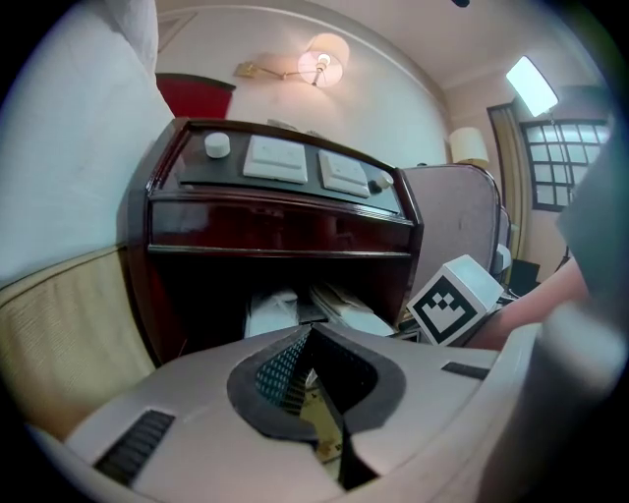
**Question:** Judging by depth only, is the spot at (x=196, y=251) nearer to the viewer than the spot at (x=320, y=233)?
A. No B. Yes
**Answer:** B

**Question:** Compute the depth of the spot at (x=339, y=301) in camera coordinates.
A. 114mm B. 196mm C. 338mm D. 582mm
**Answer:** C

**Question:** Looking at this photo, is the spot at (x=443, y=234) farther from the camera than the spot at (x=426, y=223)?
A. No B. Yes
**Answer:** A

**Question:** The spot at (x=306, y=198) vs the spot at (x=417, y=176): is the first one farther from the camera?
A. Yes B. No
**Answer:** B

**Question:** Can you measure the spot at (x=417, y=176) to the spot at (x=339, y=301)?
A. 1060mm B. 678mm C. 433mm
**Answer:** B

